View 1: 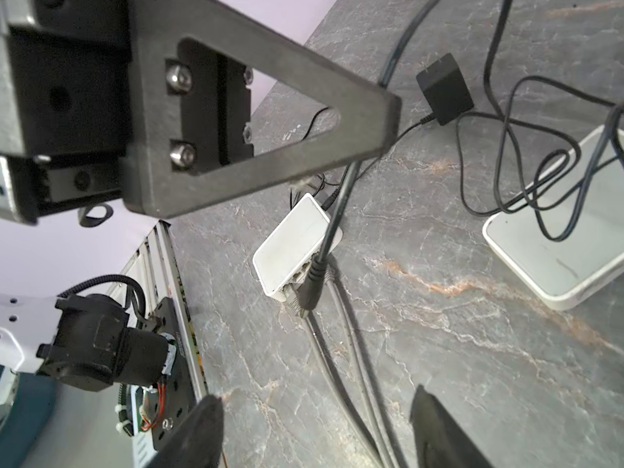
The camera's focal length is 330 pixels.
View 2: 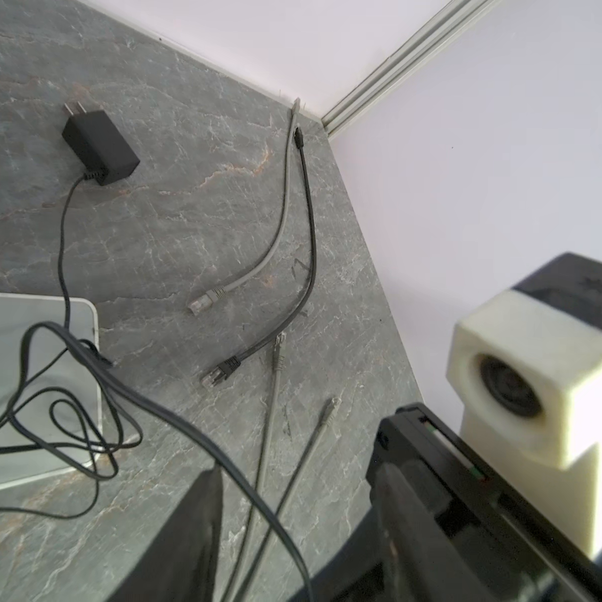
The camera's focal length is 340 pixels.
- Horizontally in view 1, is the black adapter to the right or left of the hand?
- right
